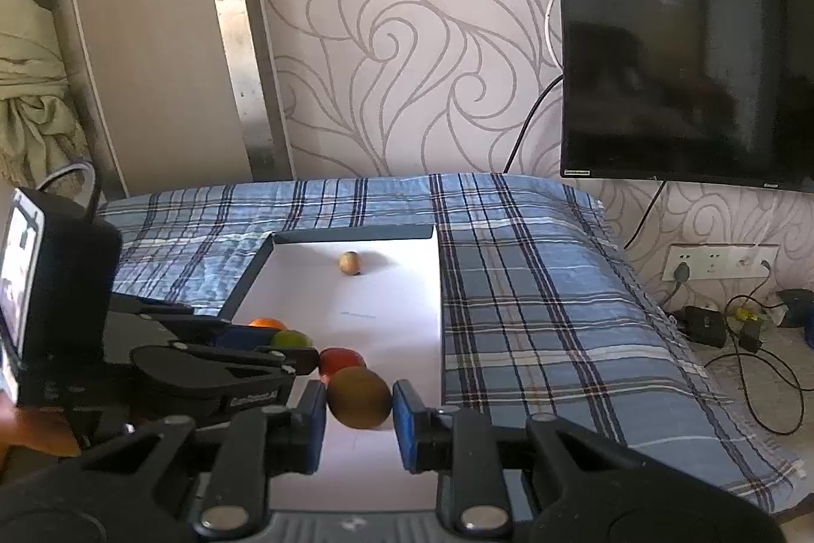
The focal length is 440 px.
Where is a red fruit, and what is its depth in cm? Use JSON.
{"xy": [334, 355], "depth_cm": 29.5}
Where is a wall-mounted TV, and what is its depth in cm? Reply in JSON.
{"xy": [695, 21], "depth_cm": 42.8}
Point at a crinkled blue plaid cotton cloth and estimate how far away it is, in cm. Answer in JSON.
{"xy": [552, 323], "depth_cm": 34.5}
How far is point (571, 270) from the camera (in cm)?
40.0
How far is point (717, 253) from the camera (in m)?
0.71
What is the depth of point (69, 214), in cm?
13.1
